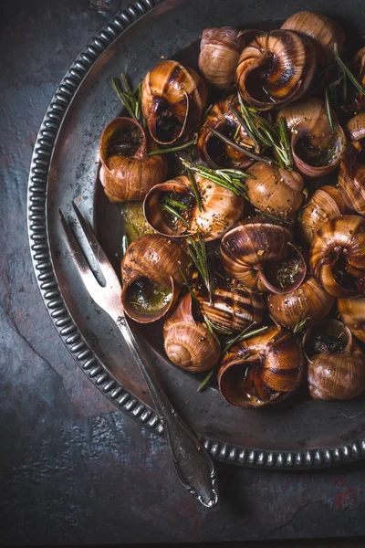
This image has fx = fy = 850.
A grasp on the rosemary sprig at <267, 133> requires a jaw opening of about 17 millimetres.
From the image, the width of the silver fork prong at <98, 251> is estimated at 4 millimetres.
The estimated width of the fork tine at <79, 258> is 5 millimetres.
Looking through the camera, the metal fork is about 368 millimetres away.
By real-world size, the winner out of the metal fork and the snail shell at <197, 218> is the metal fork.
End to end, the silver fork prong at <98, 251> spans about 45 millimetres.
